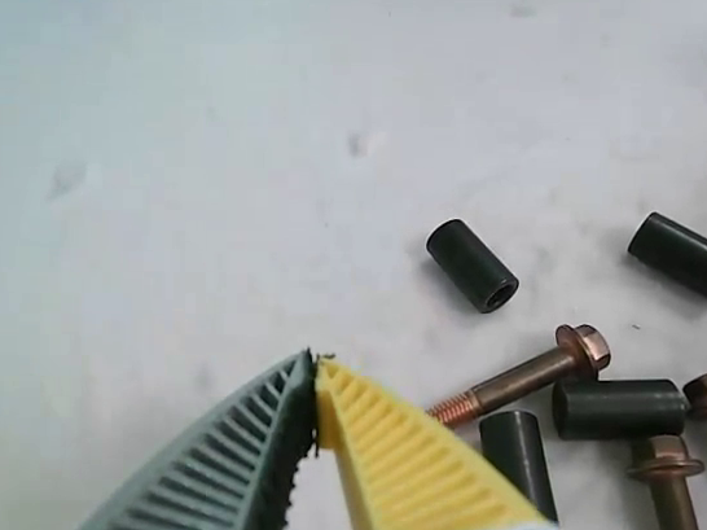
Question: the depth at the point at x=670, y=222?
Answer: Approx. 219 mm

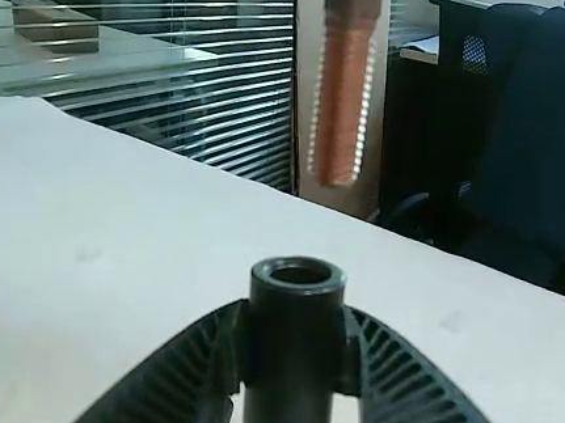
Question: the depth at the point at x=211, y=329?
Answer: Approx. 121 mm

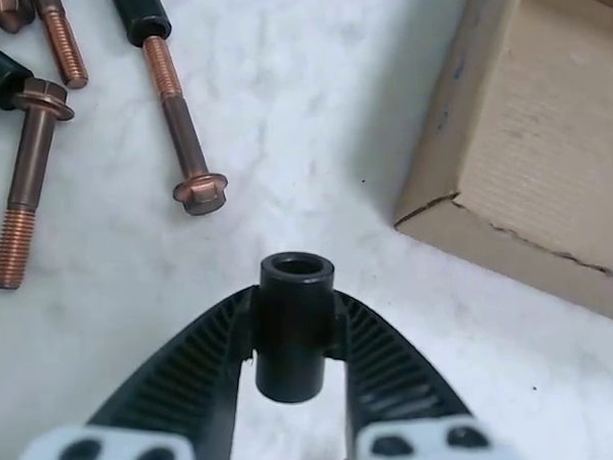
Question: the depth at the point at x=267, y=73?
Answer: Approx. 195 mm

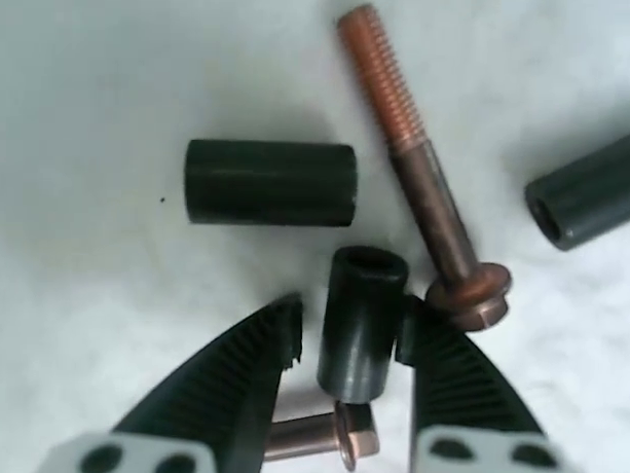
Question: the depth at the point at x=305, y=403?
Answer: Approx. 142 mm

